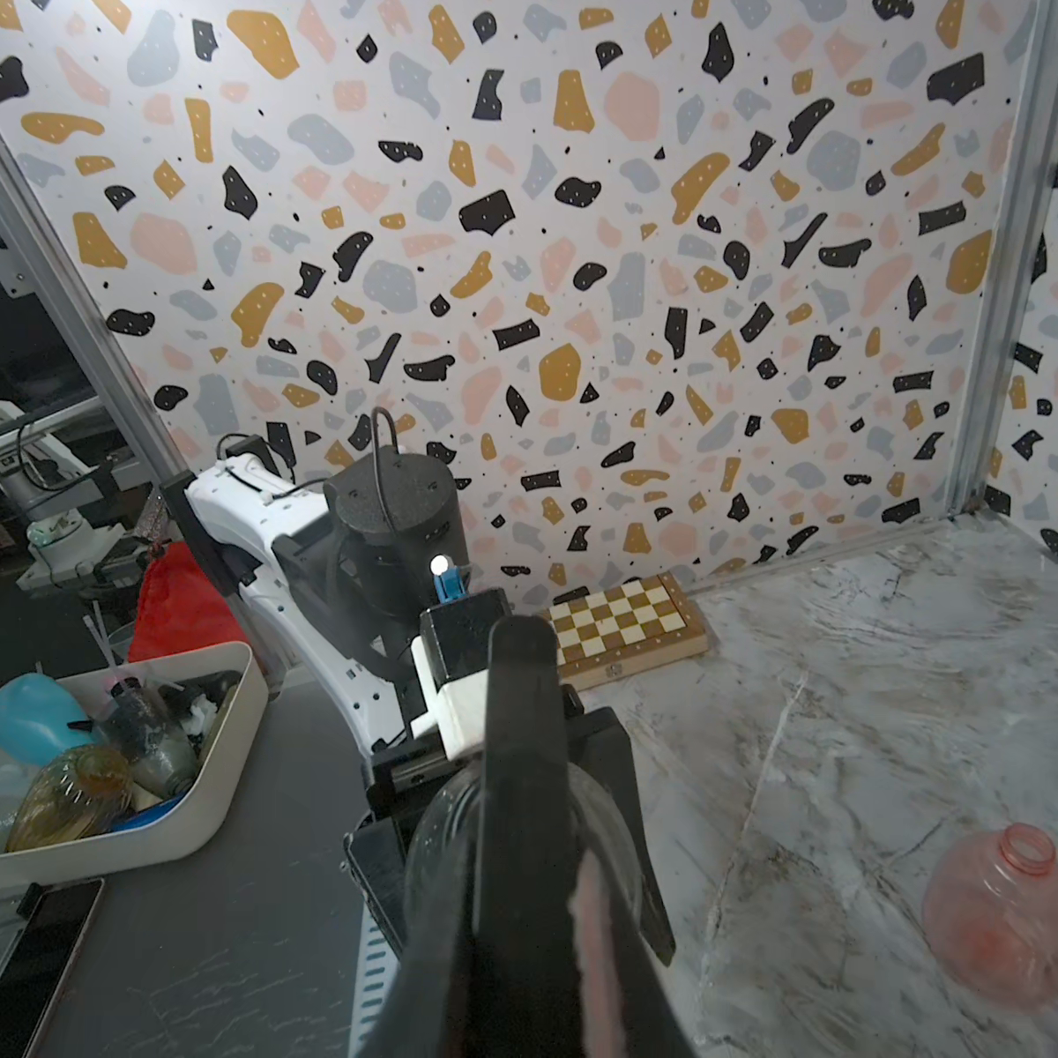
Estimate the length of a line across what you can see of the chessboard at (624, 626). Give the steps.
Actual size ≈ 11.8 cm
Opposite edges: (612, 588), (639, 672)
Size in the image = √((639 - 612)² + (672 - 588)²) = 88 px
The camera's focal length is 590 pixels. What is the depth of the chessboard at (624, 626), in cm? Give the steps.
Distance from the camera = focal length × actual size / size in the image = 590 × 11.8 / 88 = 79.1 cm
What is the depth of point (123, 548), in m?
1.241
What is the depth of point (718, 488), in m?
0.830
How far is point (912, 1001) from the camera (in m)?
0.432
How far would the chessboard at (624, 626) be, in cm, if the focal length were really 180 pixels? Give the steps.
Distance from the camera = focal length × actual size / size in the image = 180 × 11.8 / 88 = 24.1 cm
